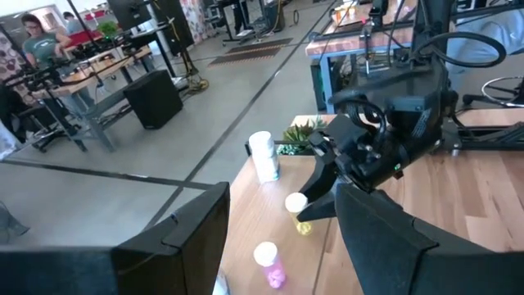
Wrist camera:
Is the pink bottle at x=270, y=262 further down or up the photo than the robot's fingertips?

Down.

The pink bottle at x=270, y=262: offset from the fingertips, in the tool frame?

Left by 0.3 centimeters, down by 16.2 centimeters and forward by 13.6 centimeters.

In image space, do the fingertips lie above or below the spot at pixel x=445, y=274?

Above.

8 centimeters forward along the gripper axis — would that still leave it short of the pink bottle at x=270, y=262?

Yes.

